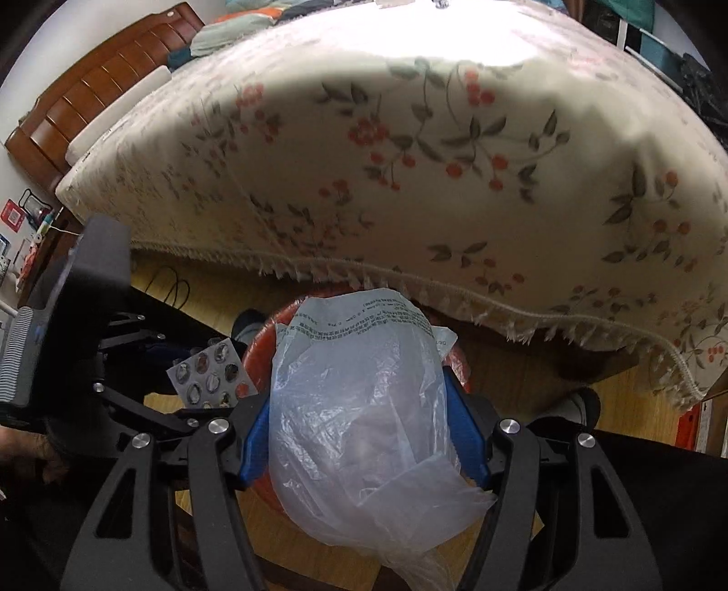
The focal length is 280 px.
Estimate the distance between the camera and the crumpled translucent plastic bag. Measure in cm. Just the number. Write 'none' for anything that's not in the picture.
8.7
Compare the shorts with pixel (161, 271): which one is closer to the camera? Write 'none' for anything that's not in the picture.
none
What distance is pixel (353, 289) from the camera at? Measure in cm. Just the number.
35.2
